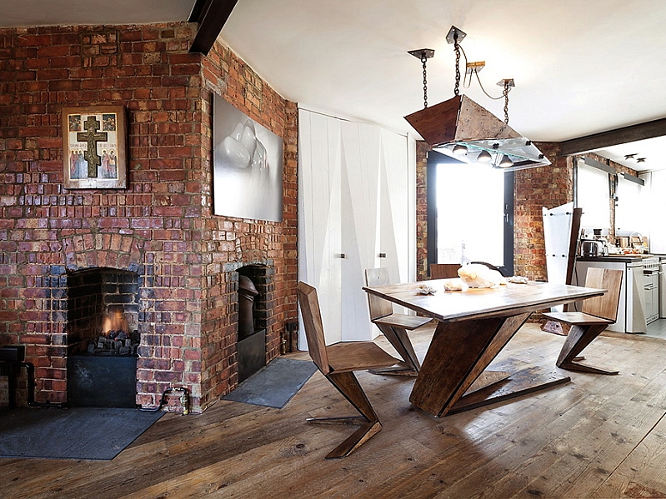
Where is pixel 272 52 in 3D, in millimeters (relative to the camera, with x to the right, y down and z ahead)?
(-440, -1450, 3012)

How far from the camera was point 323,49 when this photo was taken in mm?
2935

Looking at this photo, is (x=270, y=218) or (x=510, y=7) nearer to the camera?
(x=510, y=7)

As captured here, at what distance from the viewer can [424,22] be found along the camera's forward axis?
99.4 inches

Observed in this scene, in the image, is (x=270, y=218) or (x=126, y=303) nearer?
(x=126, y=303)

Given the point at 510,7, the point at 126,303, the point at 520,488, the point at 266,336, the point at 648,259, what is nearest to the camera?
the point at 520,488

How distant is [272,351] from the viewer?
3780 millimetres

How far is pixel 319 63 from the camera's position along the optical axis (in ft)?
10.4

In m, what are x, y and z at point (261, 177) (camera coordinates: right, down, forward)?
(-0.60, -0.60, 3.44)

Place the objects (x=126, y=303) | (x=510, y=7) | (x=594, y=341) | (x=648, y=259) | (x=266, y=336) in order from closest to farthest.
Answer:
(x=510, y=7), (x=126, y=303), (x=266, y=336), (x=594, y=341), (x=648, y=259)

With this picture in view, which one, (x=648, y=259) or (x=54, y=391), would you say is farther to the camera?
(x=648, y=259)

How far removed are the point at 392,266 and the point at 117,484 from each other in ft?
11.7

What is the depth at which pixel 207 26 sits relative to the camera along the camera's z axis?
92.0 inches

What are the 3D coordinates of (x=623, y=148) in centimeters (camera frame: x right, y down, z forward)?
(407, -141, 560)

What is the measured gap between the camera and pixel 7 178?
2703 millimetres

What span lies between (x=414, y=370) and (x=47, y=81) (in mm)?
3336

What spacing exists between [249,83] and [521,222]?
13.1 ft

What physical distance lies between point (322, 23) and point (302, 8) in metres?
0.20

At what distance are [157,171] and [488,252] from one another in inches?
173

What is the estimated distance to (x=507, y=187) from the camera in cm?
550

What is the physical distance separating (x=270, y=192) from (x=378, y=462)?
7.85ft

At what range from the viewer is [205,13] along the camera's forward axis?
2.29 m

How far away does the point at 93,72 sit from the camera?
8.72ft
